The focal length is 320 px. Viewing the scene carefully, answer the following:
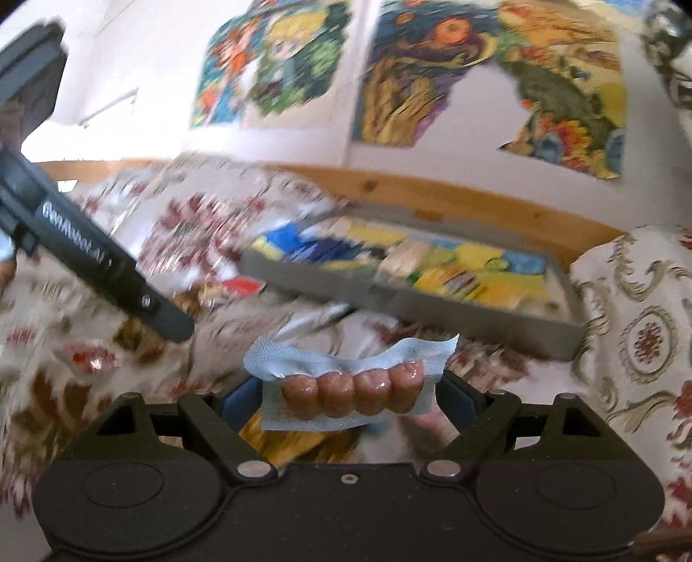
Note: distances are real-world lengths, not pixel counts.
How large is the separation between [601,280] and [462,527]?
0.360 meters

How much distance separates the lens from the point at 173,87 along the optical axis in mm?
804

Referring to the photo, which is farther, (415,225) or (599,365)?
(415,225)

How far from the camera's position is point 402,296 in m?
0.276

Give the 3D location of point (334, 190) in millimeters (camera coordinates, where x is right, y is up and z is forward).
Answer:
(-29, 196, 566)

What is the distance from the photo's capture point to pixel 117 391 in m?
0.204

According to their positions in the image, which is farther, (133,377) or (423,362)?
(133,377)

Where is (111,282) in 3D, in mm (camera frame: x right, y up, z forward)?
(-98, 7, 107)

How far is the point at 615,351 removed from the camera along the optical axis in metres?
0.213

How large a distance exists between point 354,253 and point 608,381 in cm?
34.6

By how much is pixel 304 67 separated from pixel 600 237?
694 mm

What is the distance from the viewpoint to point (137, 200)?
0.369 meters

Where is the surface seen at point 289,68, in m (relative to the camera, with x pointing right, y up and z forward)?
(-0.143, 0.547, 0.618)

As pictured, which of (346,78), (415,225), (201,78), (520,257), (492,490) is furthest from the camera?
(201,78)

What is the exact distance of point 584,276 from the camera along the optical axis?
304 mm

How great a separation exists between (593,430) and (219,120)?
0.951 m

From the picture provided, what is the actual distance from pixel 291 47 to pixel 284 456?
0.831 m

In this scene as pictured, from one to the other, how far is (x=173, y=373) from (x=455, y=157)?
1.799ft

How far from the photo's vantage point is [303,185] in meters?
0.506

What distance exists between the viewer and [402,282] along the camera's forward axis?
1.025 ft

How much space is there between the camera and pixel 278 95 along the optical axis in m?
0.645

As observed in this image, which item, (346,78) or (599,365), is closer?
(599,365)

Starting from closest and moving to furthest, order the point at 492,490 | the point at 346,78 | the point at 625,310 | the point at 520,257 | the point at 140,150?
the point at 492,490 → the point at 625,310 → the point at 520,257 → the point at 346,78 → the point at 140,150
